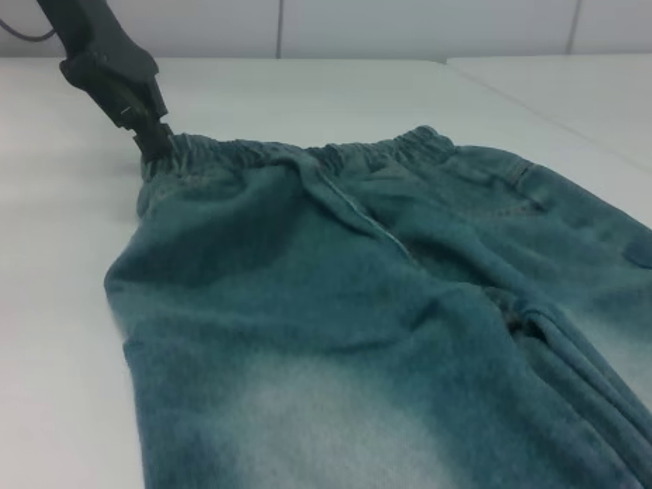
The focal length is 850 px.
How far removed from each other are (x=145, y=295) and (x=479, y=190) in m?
0.257

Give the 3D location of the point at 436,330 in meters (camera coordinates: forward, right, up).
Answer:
(0.420, 0.054, -0.043)

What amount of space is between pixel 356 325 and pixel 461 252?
0.098m

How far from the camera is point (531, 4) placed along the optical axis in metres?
1.047

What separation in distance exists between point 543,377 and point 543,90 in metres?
0.628

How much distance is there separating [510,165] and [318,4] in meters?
0.428

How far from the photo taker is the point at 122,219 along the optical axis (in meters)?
0.538

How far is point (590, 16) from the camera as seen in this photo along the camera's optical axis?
3.555 feet

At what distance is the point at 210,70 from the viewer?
0.889 m

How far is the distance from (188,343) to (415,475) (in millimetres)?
129

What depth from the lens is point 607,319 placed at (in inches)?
18.51

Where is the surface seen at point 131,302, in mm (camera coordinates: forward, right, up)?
(436, -99, -30)

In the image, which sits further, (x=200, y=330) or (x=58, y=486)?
(x=200, y=330)

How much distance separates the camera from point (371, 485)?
12.76 inches

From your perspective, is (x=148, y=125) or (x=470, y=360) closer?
(x=470, y=360)

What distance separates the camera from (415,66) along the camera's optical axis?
996mm

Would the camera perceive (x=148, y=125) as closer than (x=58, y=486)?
No

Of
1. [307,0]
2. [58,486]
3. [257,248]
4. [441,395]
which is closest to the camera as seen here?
[58,486]

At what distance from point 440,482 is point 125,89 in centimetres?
35.5

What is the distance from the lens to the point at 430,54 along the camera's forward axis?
3.387 ft

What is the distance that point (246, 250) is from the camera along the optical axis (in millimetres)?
501

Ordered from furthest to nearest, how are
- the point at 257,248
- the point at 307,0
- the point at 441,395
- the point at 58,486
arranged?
1. the point at 307,0
2. the point at 257,248
3. the point at 441,395
4. the point at 58,486

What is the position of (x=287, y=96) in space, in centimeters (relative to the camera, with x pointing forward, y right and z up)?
(83.1, -3.8, 14.6)
